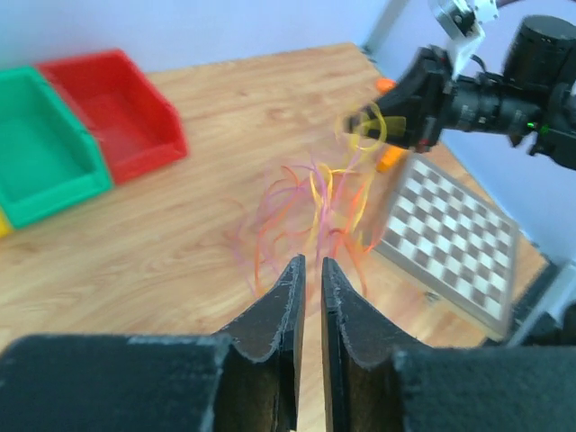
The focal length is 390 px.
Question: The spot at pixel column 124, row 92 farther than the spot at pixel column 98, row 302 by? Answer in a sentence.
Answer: That's about 14.6 cm.

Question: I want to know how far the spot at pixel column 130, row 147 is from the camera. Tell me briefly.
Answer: Maybe 60.5 cm.

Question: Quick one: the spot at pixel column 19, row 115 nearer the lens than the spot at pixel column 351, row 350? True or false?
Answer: false

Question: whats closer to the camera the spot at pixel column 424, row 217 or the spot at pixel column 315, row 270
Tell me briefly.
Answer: Closer: the spot at pixel column 315, row 270

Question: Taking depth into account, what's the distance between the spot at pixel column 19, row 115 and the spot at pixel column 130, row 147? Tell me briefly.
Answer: Roughly 14.4 cm in a straight line.

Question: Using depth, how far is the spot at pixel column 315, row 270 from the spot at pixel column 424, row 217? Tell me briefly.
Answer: Close to 25.2 cm.

